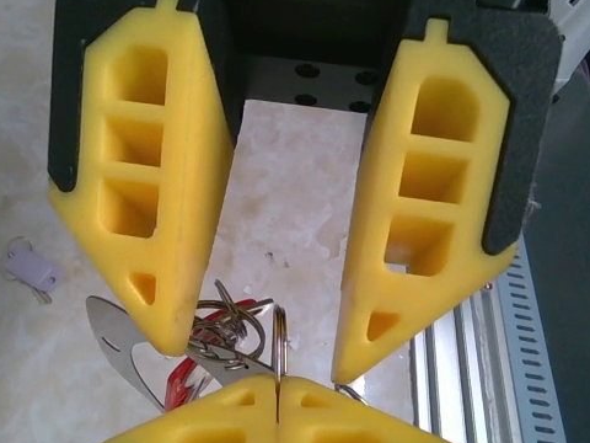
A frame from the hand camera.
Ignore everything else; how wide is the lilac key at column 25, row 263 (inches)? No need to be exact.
1 in or so.
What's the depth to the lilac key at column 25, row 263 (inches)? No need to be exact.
15 in from the camera.
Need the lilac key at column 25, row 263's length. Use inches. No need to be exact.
Estimated 2 in.
